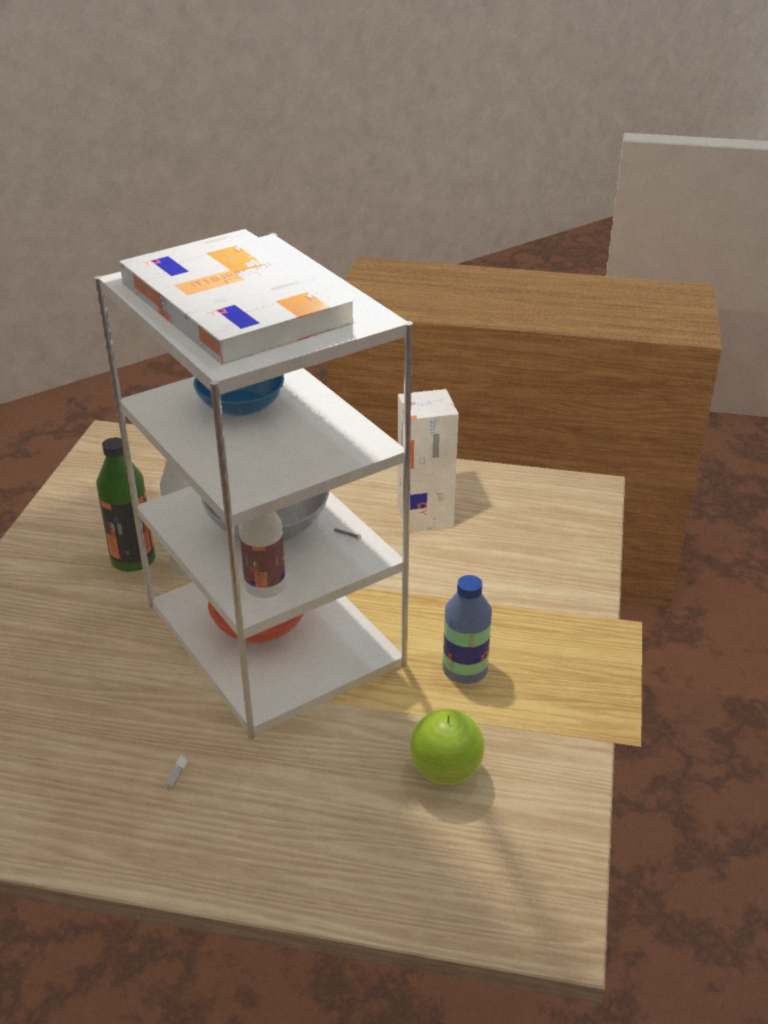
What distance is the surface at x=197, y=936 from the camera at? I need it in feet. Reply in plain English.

The surface at x=197, y=936 sits about 6.8 feet away.

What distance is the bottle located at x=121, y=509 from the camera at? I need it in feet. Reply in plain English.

The bottle located at x=121, y=509 sits about 4.9 feet away.

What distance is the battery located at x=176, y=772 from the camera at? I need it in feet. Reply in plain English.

The battery located at x=176, y=772 sits about 4.1 feet away.

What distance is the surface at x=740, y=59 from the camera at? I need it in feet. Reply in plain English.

The surface at x=740, y=59 sits about 16.4 feet away.

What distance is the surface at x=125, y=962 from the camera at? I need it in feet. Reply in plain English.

The surface at x=125, y=962 sits about 6.6 feet away.

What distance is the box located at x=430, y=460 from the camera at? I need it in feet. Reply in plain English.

The box located at x=430, y=460 sits about 5.1 feet away.

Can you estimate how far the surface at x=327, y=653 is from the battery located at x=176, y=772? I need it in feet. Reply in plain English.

Approximately 0.8 feet.

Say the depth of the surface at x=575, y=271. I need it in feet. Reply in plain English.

About 14.8 feet from the camera.

